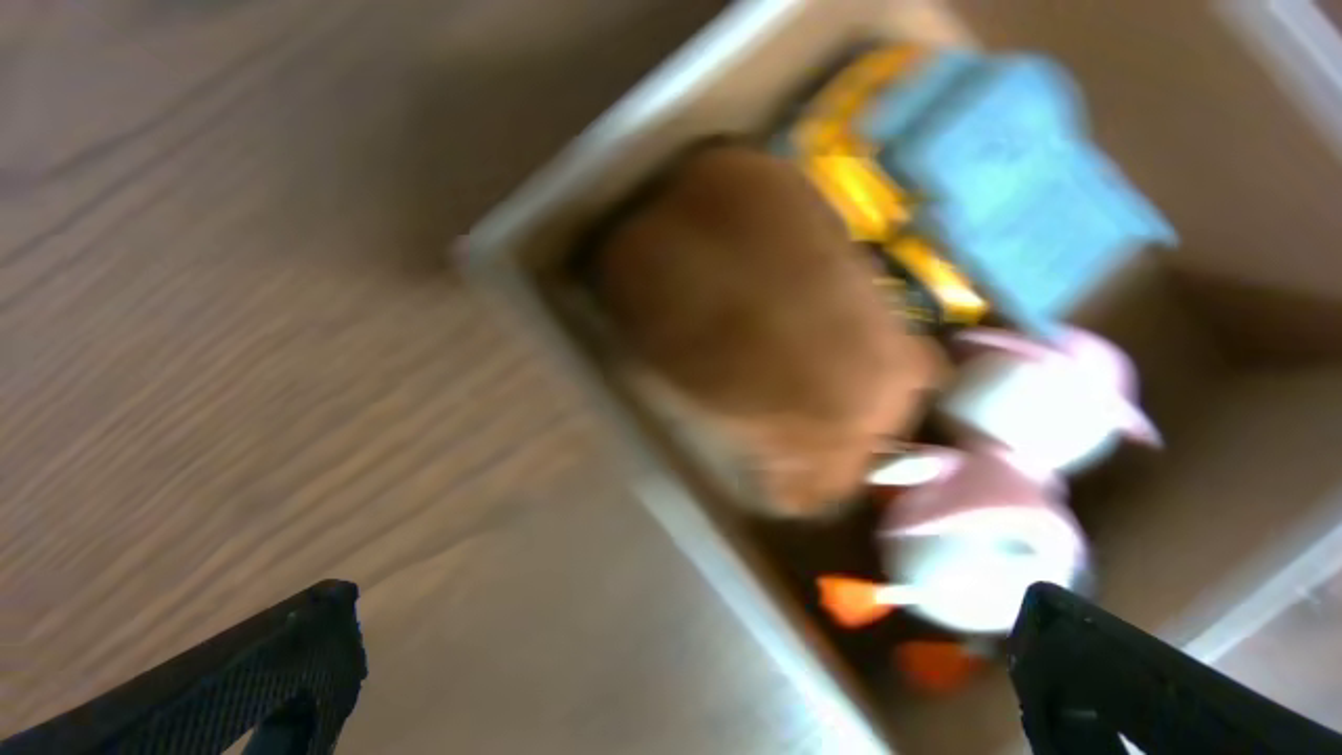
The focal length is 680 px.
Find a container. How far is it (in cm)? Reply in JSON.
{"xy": [1213, 514], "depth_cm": 20.8}
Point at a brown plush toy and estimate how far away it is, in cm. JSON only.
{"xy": [751, 313], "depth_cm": 18.0}
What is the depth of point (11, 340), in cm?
27.7
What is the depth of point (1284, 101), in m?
0.170
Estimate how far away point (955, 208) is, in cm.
18.6
